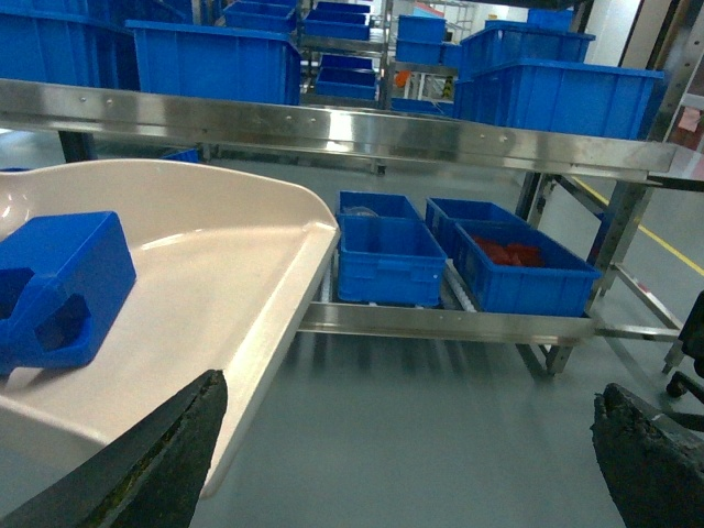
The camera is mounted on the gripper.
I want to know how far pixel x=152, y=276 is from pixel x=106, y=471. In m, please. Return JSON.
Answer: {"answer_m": 0.237}
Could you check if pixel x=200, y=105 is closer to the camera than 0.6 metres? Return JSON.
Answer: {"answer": false}
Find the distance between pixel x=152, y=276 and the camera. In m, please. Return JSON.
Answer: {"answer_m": 0.282}
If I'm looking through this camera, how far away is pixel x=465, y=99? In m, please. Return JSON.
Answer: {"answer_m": 1.475}
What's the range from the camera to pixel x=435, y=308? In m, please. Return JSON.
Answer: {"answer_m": 1.399}
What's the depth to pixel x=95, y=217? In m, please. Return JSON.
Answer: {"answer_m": 0.255}
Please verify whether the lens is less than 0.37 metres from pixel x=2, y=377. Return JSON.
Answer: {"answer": true}
